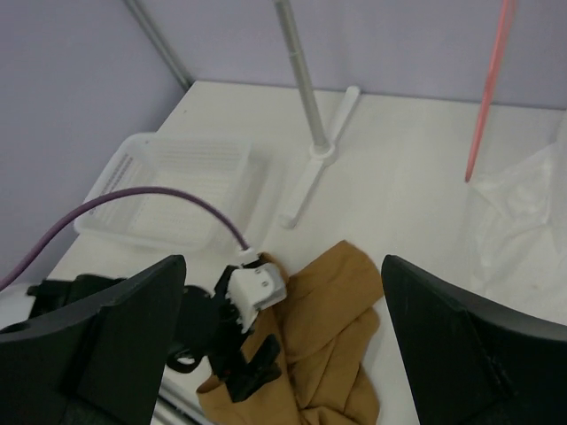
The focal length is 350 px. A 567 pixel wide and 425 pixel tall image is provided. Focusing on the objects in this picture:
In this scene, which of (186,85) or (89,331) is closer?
(89,331)

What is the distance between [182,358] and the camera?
1.134ft

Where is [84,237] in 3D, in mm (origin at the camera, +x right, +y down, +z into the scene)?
(-491, 52, 834)

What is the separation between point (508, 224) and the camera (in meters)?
0.538

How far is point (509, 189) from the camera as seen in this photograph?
0.560 metres

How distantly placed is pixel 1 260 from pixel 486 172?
1012 mm

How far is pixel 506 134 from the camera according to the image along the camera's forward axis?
2.055 feet

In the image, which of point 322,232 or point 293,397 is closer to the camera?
point 293,397

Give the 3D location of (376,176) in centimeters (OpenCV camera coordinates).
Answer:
(17.1, -7.6, 66.6)

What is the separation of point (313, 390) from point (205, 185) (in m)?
0.491

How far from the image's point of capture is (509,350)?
0.213 feet

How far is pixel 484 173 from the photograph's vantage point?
0.601 meters

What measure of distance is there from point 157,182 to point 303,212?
1.297ft

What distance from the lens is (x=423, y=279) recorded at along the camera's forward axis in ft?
0.361

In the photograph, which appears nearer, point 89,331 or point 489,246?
point 89,331

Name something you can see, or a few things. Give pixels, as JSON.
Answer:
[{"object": "pink hanger", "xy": [489, 88]}]

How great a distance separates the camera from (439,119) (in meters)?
0.689

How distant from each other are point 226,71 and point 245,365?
793 mm
